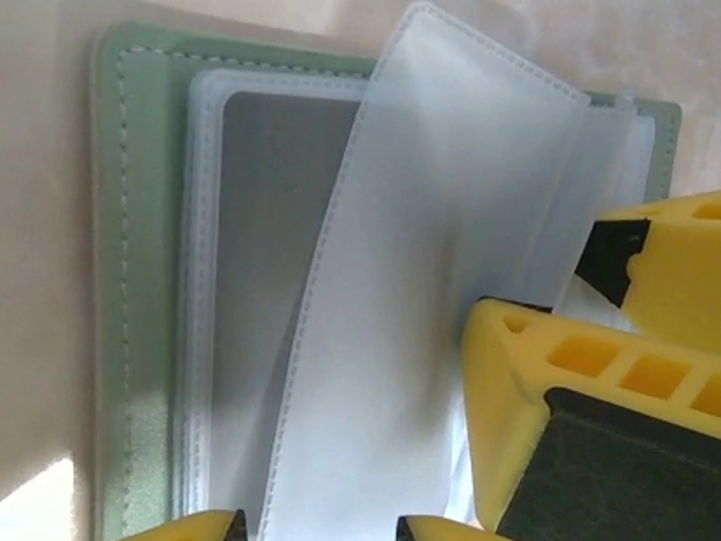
Which one is less deep in the scene, the spot at (383,34) or the spot at (42,28)?

The spot at (42,28)

What's the depth to the spot at (241,313)?

0.111 meters

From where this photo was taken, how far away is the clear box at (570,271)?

Not in the image

Find the card holder and give the pixel.

(135,308)

